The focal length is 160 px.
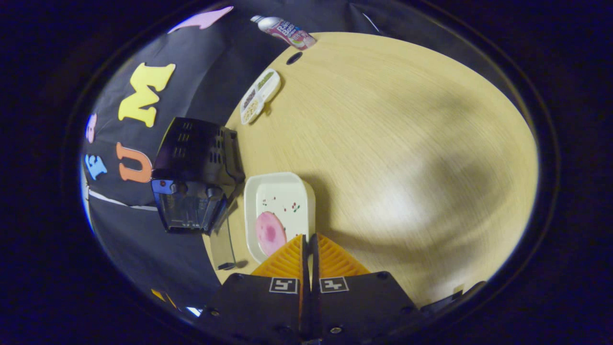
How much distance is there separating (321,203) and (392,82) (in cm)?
18.1

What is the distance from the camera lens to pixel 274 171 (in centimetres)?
23.9

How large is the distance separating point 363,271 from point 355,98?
0.630 feet

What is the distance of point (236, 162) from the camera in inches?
13.41

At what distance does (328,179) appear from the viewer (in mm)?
169

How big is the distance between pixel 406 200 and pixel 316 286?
0.102m

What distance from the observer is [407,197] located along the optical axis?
0.109 metres

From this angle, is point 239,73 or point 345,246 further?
point 239,73

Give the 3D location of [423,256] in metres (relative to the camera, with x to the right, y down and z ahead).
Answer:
(0.100, 0.079, 0.086)

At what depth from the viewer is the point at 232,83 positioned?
43.7 centimetres

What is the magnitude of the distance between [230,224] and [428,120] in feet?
1.516

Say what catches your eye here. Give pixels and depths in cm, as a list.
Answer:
- white tray (282, 191): 18.9 cm
- oven (194, 167): 23.1 cm

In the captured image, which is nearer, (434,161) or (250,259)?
(434,161)

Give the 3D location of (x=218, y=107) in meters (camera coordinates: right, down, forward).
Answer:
(-0.373, -0.324, 0.497)

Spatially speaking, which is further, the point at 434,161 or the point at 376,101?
the point at 376,101

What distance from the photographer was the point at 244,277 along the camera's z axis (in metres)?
0.061

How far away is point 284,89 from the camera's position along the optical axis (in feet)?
0.866

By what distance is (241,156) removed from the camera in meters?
0.340
